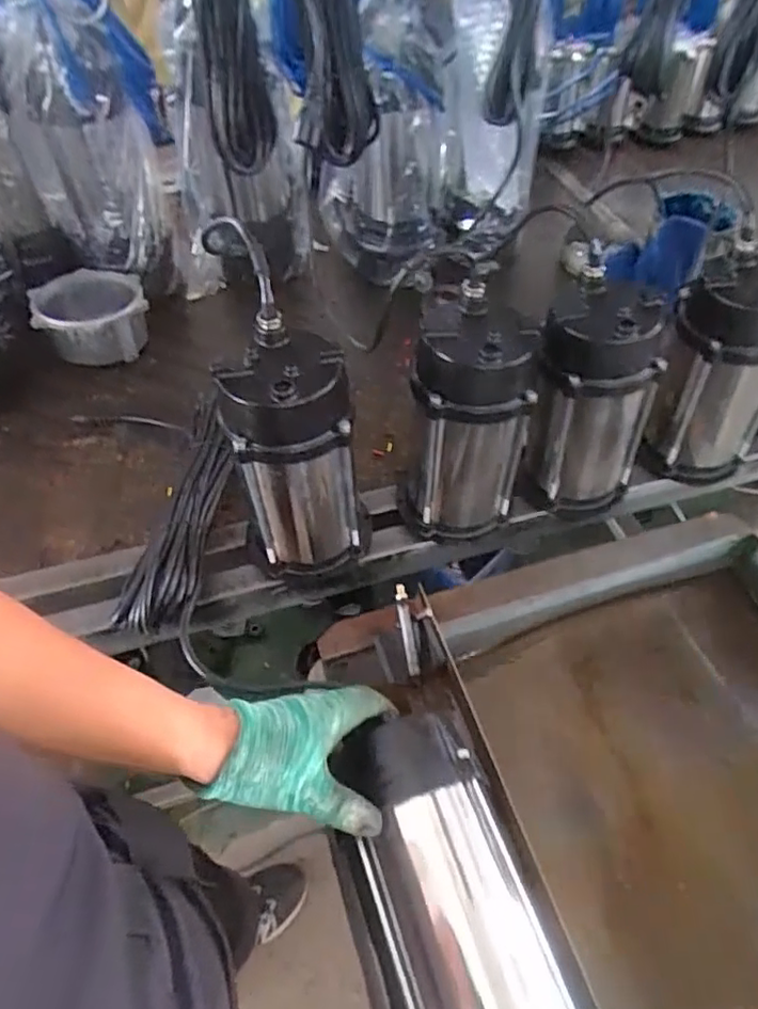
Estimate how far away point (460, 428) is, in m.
0.652
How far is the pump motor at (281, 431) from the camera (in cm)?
66.0
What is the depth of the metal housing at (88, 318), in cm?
97.3
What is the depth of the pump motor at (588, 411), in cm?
73.3
